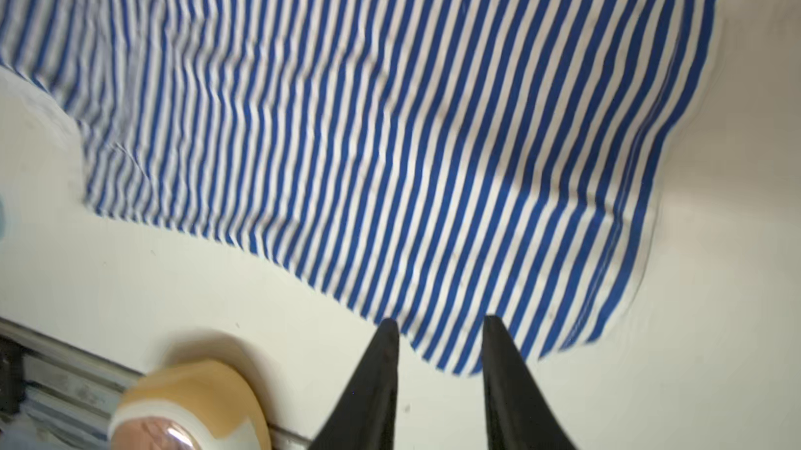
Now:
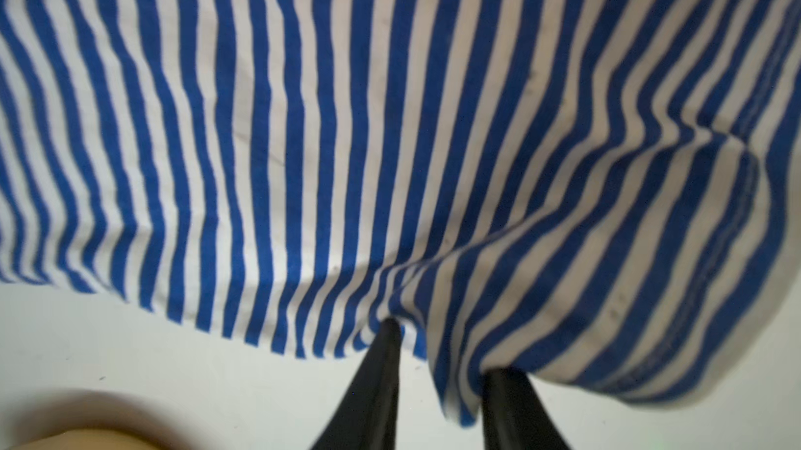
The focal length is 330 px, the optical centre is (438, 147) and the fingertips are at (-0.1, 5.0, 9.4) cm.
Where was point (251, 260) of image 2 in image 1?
[345, 248]
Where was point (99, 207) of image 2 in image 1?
[277, 203]
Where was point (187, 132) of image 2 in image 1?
[334, 170]
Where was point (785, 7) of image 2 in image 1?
[629, 142]
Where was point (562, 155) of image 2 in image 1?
[519, 210]
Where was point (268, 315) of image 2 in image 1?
[348, 284]
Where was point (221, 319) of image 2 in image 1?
[321, 281]
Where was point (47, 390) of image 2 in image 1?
[201, 328]
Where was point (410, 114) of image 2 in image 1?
[442, 175]
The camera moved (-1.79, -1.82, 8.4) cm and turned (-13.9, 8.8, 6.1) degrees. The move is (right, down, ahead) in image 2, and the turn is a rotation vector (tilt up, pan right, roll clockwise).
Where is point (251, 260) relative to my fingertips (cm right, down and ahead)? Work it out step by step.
In image 1: (345, 248)
Lens distortion: small
Without the rotation = (345, 248) rotated by (13.9, -8.8, -6.1) degrees = (301, 180)
Shift in y = 180 - 260 = -80 px
Pixels from centre = 180 - 147 = 33 px
Depth = (focal length * move down - pixels from centre * move ahead) / shift = (330 * (-1.82) - 33 * 8.4) / (-80) = (-600.6 - 277.2) / (-80) = -877.8 / (-80) = 11.0 cm
Right of the camera ≈ -6.3 cm
Down from the camera ≈ 3.5 cm
Offset = (right, down, depth) - fingertips = (-6.3, 3.5, 11.0) - (-0.1, 5.0, 9.4) = (-6.2, -1.5, 1.6) cm
Between the fingers? no
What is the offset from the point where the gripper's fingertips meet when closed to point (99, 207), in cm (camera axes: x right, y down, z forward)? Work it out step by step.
In image 1: (277, 203)
Lens distortion: small
Without the rotation = (277, 203) rotated by (13.9, -8.8, -6.1) degrees = (216, 145)
Shift in x = 216 - 99 = 117 px
Pixels from centre = 216 - 438 = -222 px
Depth = (focal length * move right - pixels from centre * move ahead) / shift = (330 * (-1.79) - (-222) * 8.4) / 117 = (-590.7 - (-1864.8)) / 117 = 1274.1 / 117 = 10.9 cm
Right of the camera = (x - centre x) * depth / focal length = (99 - 438) * 10.9 / 330 = -11.2 cm
Down from the camera = (y - centre y) * depth / focal length = (207 - 147) * 10.9 / 330 = 2.0 cm
Offset = (right, down, depth) - fingertips = (-11.2, 2.0, 10.9) - (-0.1, 5.0, 9.4) = (-11.1, -3.0, 1.5) cm
Between the fingers? no
